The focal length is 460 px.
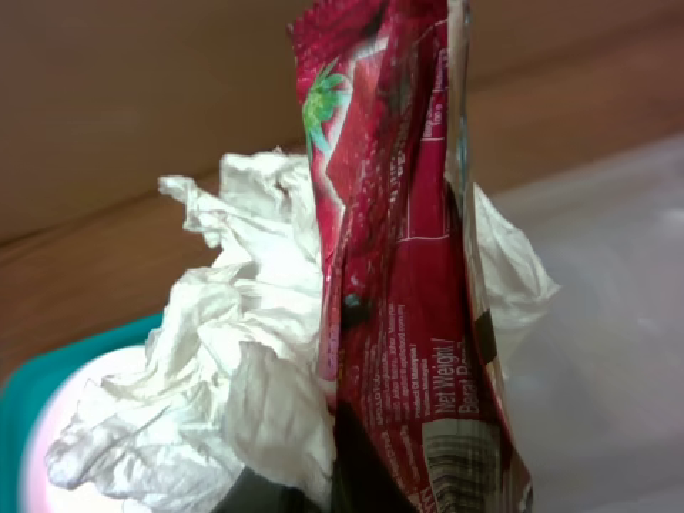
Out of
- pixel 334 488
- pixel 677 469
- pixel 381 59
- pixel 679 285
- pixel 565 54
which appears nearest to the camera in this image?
pixel 334 488

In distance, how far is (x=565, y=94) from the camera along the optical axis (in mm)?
418

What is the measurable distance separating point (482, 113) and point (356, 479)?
0.415 meters

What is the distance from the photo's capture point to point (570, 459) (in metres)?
0.331

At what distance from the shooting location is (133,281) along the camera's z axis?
0.428m

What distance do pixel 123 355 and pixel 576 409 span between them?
0.363 metres

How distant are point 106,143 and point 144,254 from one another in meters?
0.111

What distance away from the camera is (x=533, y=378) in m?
0.350

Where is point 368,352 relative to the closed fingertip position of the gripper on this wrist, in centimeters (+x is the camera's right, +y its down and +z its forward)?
(1.1, -1.4, 0.4)

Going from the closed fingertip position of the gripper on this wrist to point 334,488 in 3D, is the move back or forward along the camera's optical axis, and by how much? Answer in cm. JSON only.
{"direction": "back", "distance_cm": 3.0}

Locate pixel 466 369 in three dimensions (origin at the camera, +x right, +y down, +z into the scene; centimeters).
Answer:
(2.7, 2.4, 10.1)

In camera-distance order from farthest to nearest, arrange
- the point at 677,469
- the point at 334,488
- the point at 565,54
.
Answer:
the point at 565,54
the point at 677,469
the point at 334,488

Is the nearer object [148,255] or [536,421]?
[536,421]

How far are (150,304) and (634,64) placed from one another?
48.3cm

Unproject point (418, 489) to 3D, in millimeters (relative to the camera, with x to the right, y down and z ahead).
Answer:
(16, 50, 100)

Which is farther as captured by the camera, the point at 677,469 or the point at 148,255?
the point at 148,255

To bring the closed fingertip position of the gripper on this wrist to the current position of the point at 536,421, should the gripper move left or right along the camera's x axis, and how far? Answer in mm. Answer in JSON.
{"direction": "right", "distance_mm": 146}

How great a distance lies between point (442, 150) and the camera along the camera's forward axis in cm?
10.1

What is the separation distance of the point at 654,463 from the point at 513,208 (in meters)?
0.204

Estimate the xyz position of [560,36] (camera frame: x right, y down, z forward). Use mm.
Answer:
(189, -191, 409)

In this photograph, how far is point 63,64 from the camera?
0.967ft

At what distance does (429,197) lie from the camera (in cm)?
10.2

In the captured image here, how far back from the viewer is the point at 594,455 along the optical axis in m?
0.330

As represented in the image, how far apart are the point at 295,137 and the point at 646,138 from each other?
0.303m

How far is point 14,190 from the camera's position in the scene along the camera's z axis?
39.3cm

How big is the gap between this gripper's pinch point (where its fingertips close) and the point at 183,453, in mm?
40
